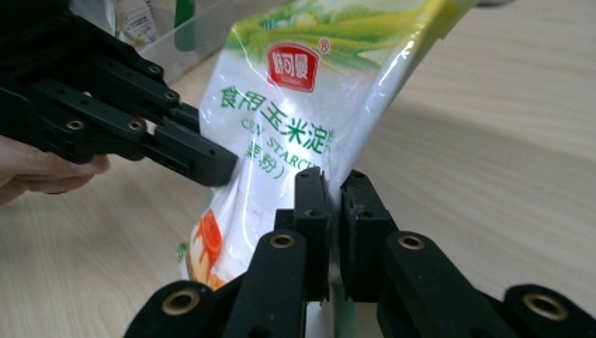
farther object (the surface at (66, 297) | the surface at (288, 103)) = surface at (66, 297)
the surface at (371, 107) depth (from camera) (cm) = 8.7
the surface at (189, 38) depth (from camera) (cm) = 35.2
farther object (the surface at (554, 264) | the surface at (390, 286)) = surface at (554, 264)
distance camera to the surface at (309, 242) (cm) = 7.4
